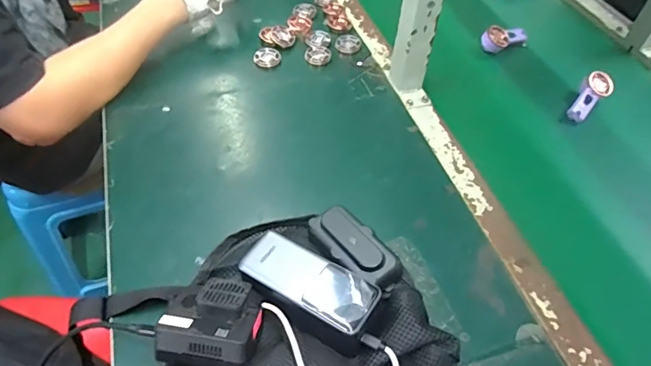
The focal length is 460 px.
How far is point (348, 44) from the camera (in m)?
0.739
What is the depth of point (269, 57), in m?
0.708
